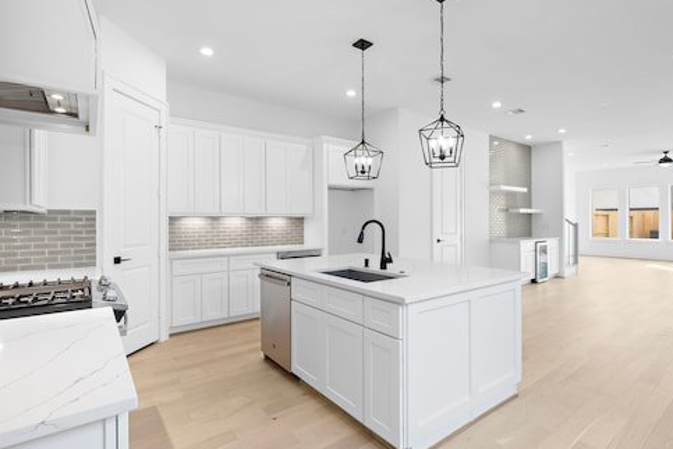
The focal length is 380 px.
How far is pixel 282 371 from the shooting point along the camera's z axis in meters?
3.29

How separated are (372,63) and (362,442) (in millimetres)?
3386

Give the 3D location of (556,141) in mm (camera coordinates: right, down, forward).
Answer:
(4668, -1757, 7526)

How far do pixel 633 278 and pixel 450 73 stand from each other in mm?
6468

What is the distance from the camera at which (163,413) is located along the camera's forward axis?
269 cm

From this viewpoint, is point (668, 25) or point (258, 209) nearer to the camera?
point (668, 25)

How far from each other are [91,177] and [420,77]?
3.33m

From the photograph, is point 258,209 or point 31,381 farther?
point 258,209

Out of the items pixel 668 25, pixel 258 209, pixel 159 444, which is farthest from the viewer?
pixel 258 209

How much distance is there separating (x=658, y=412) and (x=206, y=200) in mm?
4562

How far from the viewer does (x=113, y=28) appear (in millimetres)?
3346

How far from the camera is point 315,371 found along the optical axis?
273cm

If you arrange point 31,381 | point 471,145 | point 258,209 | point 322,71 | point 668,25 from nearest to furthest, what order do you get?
point 31,381, point 668,25, point 322,71, point 258,209, point 471,145

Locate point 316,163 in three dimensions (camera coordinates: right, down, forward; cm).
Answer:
(-25, -86, 532)

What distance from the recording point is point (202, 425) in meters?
2.51

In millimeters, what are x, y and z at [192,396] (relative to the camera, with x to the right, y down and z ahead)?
(-1029, 1250, 2920)

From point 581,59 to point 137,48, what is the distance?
4330 mm

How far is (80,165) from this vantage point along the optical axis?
2.97m

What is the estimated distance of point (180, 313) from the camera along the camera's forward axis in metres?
4.36

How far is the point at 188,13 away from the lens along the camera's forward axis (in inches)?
121

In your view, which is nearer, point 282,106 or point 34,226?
point 34,226

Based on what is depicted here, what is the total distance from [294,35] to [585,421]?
3.69m

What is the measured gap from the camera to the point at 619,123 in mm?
5841
